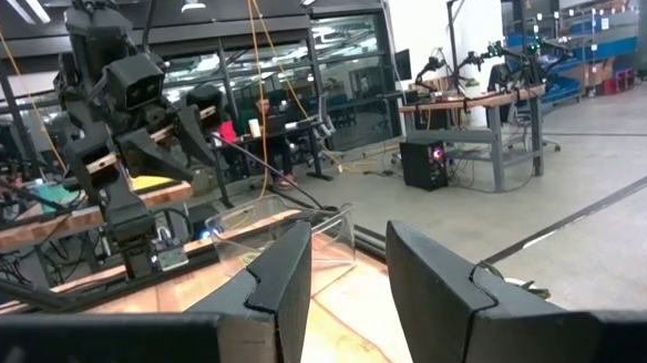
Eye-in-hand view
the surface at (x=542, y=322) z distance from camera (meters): 0.04
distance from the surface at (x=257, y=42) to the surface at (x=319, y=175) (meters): 1.89
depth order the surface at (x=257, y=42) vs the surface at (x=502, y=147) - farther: surface at (x=257, y=42)
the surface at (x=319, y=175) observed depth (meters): 4.82
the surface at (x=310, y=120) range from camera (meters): 4.75
